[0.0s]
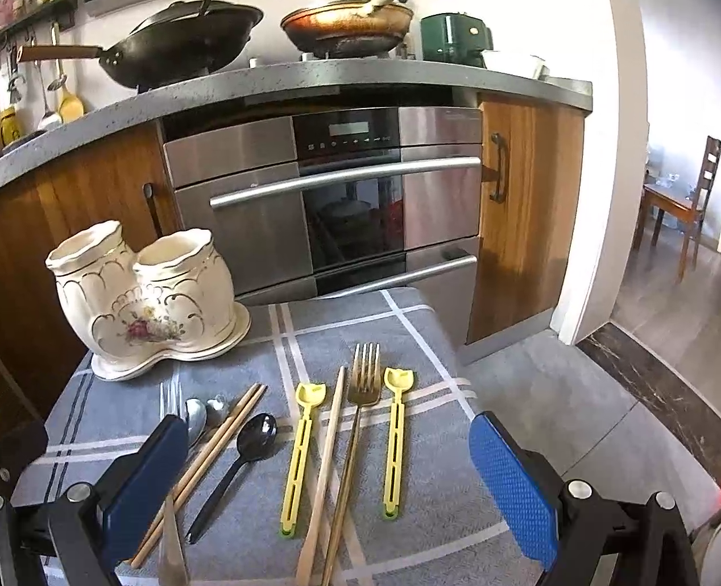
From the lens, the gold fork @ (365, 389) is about 29.0 centimeters away.
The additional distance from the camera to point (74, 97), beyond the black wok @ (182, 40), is 15.9 centimeters.
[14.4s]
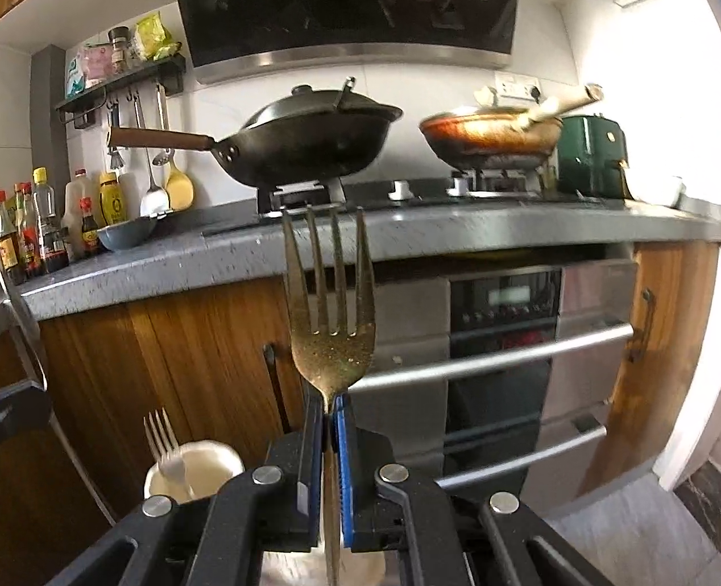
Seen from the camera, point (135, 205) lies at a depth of 84.8 centimeters.
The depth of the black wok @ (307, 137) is 52.1 centimeters.
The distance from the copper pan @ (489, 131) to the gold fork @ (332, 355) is 62.0 centimeters.
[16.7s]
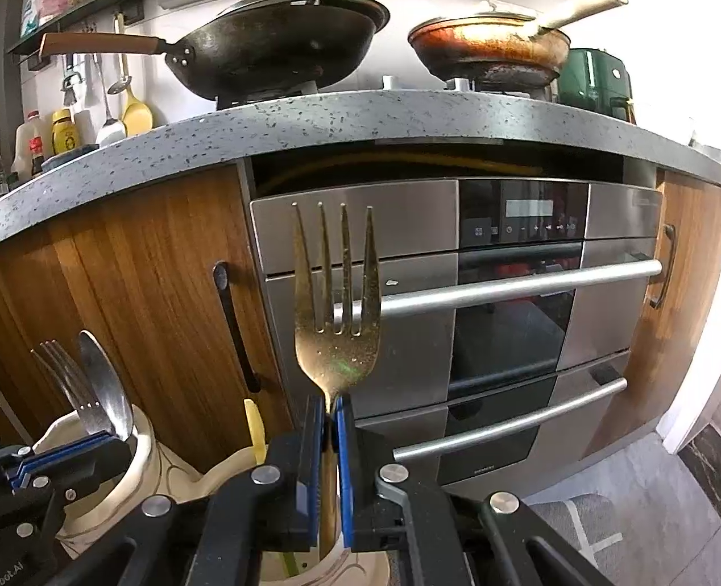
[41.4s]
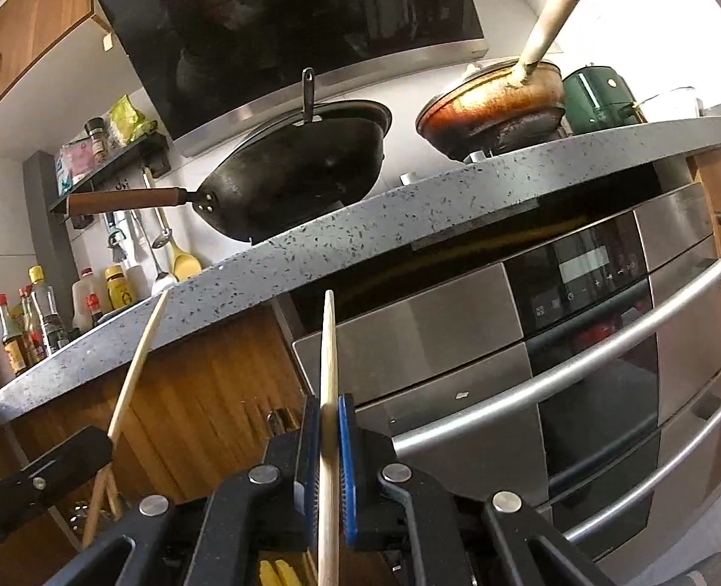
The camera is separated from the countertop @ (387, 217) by 26.4 centimeters.
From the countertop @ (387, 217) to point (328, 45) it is 72.8 centimeters.
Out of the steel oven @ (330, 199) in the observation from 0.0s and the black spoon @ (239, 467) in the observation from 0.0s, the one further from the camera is the steel oven.
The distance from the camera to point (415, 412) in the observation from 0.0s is 26.8 centimeters.
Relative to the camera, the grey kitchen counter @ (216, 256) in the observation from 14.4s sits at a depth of 36.6 centimeters.
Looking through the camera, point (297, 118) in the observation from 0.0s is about 50.3 centimeters away.
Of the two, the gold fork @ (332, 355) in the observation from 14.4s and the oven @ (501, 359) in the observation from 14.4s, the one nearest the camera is the gold fork.
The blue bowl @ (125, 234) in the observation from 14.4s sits 60.5 centimeters from the camera.
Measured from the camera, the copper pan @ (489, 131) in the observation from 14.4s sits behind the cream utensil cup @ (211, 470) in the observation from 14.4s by 33.2 centimeters.
